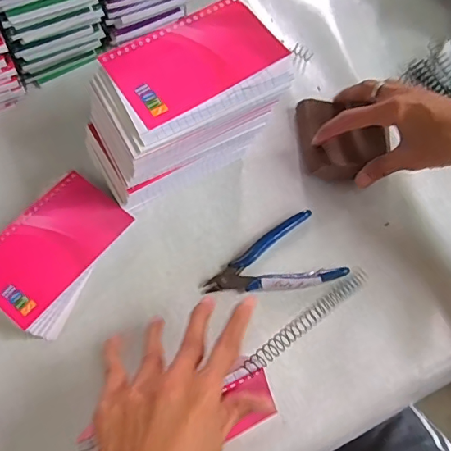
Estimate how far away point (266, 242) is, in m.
0.417
